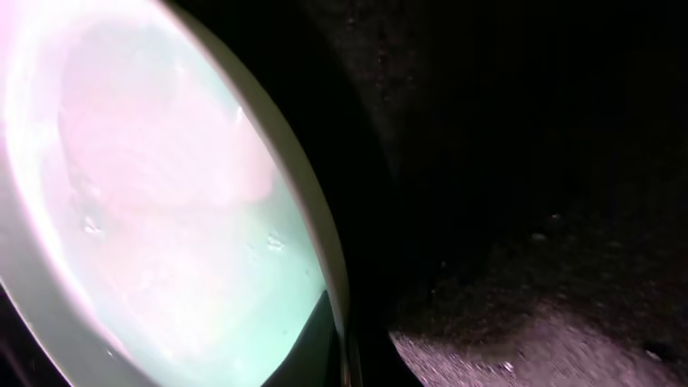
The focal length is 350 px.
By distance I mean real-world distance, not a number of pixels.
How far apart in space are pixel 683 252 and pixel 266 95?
0.09 meters

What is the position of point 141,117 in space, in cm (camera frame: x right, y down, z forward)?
(-6.5, -2.4, 11.3)

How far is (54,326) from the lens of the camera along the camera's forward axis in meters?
0.16

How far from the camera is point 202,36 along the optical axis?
0.09 meters

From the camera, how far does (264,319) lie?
11.7 centimetres

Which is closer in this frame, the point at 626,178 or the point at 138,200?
the point at 626,178

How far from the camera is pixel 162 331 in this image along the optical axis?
14.9cm

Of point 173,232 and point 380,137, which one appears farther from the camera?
point 173,232

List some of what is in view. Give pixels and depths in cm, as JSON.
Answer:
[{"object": "plate", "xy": [162, 194], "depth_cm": 12.0}, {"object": "black tray", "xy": [516, 161], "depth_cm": 6.9}]

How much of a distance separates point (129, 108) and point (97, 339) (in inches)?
4.80

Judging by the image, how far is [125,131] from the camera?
4.66 inches

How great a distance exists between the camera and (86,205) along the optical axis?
14.3cm

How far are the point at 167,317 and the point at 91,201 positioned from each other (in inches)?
2.22

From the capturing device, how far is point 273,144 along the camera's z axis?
8.7cm

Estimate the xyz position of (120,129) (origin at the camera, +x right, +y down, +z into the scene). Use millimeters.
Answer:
(-76, -21, 119)

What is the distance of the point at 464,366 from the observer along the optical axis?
0.09 m

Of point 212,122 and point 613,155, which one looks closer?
point 613,155
